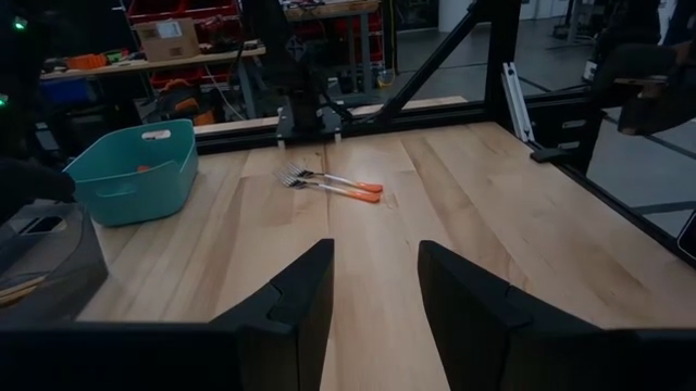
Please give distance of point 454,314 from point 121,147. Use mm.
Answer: 654 millimetres
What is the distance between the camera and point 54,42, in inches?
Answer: 11.9 inches
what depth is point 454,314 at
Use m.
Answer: 0.080 metres
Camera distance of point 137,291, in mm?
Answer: 363 millimetres
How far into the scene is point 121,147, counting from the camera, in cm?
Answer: 58.1 centimetres
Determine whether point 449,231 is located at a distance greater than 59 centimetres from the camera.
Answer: no
